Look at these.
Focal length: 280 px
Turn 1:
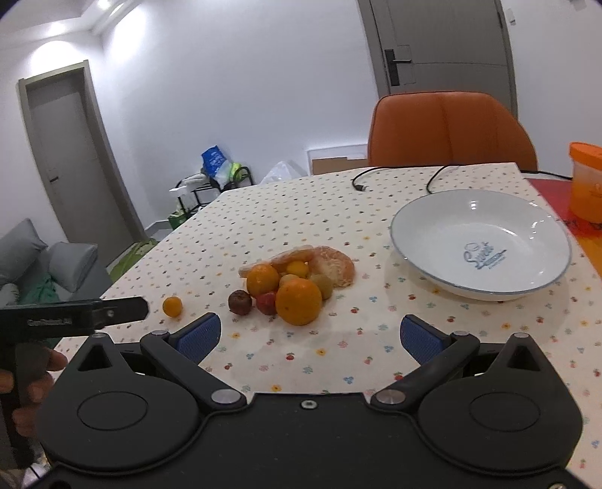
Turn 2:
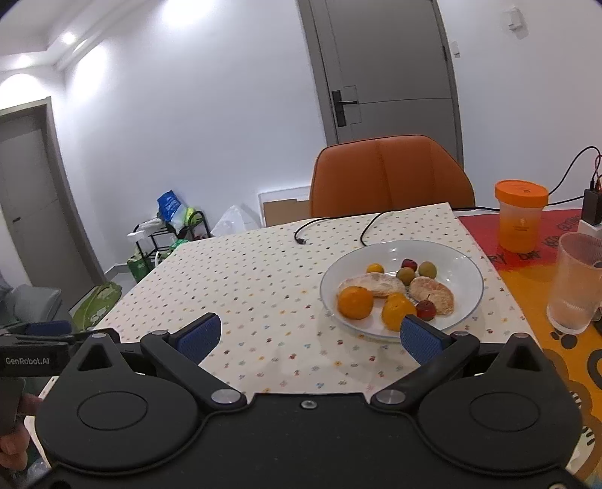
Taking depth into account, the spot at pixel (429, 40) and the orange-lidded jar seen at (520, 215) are 5.2 ft apart.
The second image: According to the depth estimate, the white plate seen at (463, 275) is 1.1 ft from the camera.
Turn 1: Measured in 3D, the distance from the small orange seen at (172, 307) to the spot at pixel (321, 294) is 0.6 ft.
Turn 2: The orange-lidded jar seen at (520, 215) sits 1.1 ft from the camera.
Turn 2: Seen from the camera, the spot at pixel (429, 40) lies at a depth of 4.1 ft.
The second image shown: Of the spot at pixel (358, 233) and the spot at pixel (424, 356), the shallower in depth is the spot at pixel (424, 356).
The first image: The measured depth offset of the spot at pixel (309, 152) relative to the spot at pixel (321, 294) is 5.0 ft.
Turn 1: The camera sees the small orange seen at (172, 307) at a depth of 1.0 ft.
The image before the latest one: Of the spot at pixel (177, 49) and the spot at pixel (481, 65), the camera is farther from the spot at pixel (177, 49).
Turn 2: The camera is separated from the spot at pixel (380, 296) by 1.2 ft.
